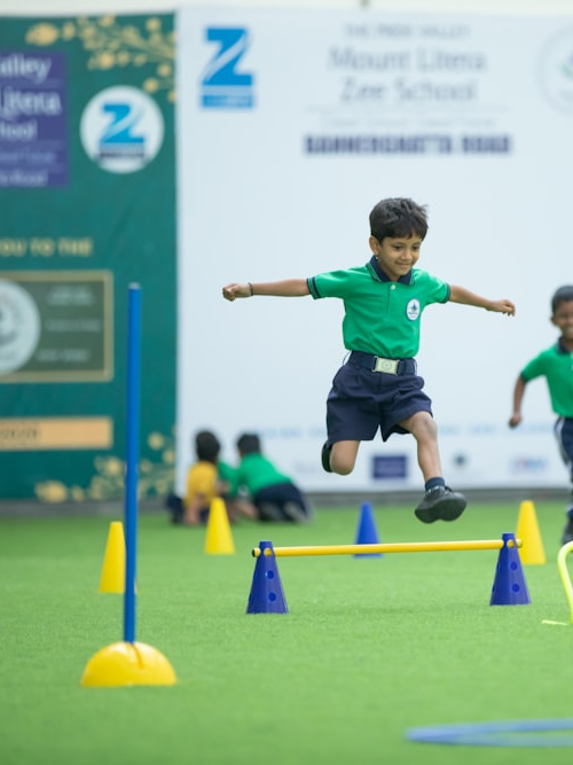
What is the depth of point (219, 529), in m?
22.828
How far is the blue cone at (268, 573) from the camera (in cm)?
1460.2
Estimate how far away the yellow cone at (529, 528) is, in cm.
1935.9
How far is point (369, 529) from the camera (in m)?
20.328
